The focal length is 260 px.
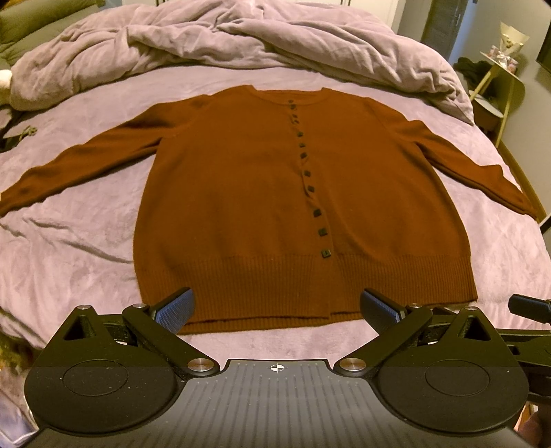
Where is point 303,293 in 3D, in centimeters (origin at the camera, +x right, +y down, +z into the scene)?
(2.9, 7.1, 27.0)

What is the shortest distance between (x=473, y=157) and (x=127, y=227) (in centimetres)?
73.2

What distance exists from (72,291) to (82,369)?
0.974ft

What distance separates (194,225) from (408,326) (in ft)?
0.902

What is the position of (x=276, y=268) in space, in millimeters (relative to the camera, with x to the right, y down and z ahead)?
(-1, 46, 280)

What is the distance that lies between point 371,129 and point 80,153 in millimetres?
577

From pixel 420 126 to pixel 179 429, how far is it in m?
0.625

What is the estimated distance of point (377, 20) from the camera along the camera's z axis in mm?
835

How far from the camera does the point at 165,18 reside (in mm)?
701

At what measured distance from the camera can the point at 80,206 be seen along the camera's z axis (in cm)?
31.5

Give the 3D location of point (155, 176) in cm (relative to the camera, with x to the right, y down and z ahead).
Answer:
(-17.6, -7.3, 33.8)

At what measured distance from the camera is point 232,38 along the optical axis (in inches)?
24.42

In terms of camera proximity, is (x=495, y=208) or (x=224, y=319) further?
(x=495, y=208)

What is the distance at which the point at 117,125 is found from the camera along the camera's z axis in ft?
1.484

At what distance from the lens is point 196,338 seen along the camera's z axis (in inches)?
9.59

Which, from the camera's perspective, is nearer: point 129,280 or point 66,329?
point 66,329

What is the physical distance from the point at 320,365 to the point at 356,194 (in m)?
0.320

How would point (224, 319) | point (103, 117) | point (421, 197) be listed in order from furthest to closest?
1. point (103, 117)
2. point (421, 197)
3. point (224, 319)

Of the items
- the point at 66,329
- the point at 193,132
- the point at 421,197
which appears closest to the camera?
the point at 66,329

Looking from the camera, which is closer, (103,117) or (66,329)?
(66,329)

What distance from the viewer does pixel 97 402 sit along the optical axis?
3.7 cm

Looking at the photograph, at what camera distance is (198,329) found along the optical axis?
0.808 feet

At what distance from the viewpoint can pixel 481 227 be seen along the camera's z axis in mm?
338
